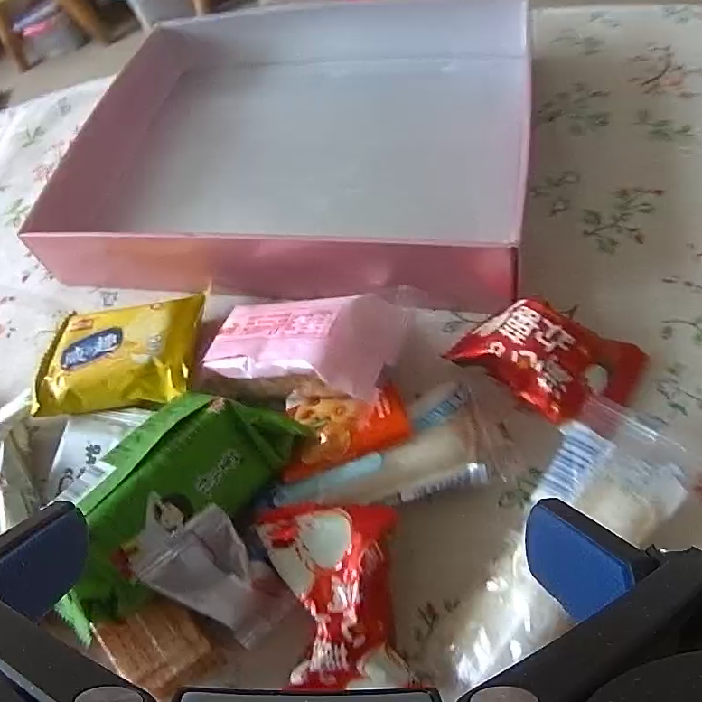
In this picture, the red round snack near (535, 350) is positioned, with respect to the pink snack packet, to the right.
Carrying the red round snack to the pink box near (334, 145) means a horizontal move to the left in the frame.
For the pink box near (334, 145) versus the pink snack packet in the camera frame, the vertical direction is up.
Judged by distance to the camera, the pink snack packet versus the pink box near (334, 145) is closer.
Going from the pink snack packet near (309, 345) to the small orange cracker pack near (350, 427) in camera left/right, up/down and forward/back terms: 0.6 inches to the right, 1.2 inches down and 0.2 inches forward.
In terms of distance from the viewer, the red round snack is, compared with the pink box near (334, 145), closer.
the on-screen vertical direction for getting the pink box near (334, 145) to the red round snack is down
